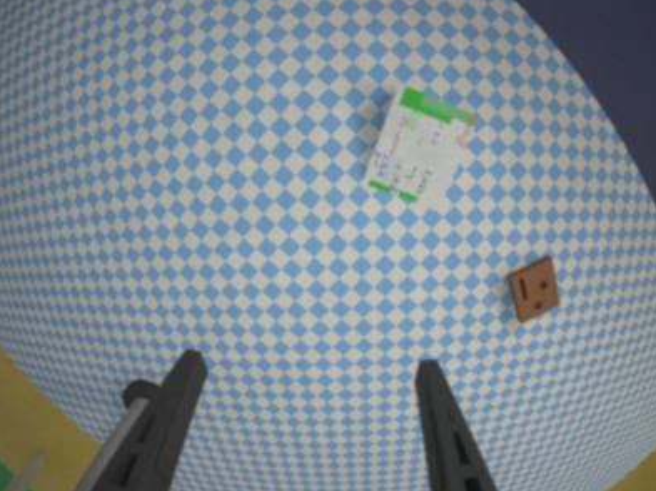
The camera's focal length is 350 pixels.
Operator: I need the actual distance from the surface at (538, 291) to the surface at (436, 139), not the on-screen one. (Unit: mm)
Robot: 213mm
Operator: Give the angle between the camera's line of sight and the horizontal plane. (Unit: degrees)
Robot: 74°
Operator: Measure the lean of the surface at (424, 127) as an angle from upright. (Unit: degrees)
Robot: 77°
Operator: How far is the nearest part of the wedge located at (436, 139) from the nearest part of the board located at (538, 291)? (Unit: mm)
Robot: 115mm
